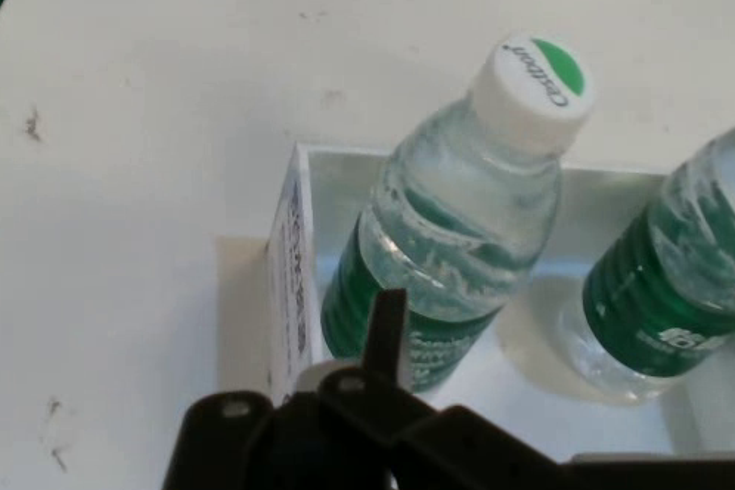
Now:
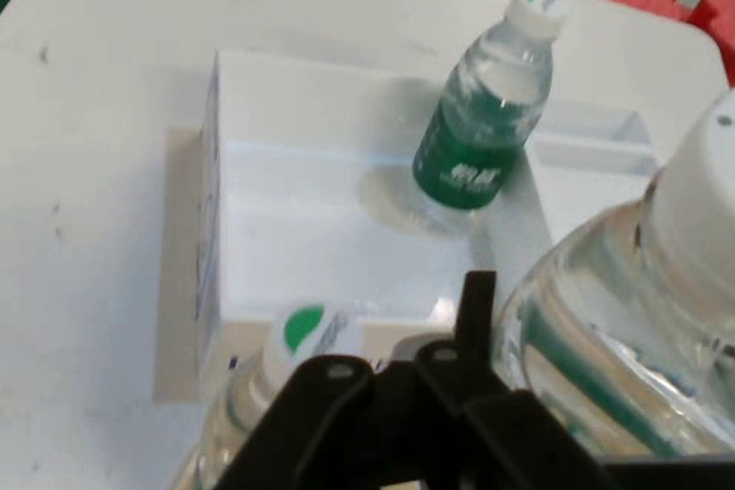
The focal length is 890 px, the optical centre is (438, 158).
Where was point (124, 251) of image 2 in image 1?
[159, 472]
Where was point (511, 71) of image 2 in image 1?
out of view
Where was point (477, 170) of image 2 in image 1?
[703, 337]
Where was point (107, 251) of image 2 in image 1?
[131, 476]
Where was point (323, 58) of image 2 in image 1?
[429, 99]
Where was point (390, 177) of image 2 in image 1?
[538, 297]
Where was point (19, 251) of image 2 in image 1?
out of view
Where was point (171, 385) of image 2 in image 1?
out of view
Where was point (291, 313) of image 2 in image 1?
out of view
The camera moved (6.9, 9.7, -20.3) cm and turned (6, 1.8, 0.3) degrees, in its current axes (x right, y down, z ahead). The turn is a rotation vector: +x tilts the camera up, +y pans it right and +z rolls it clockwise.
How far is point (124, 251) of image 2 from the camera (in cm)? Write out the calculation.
Match in image 1: (159, 472)
Lens distortion: small
With the camera's turn undone = (159, 472) rotated by (-6, -1.8, -0.3) degrees = (117, 587)
Parallax in y = 587 - 251 = 336 px
Pixels from centre = 587 - 158 = 429 px
Depth = (focal length × move down - pixels from centre × move ahead) / parallax = (890 × 9.7 - 429 × (-20.3)) / 336 = (8633 - (-8708.7)) / 336 = 17341.7 / 336 = 51.6 cm
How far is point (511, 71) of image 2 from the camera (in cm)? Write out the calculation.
Match in image 1: out of view, so can't triangulate
Estimated depth ≈ 50.3 cm
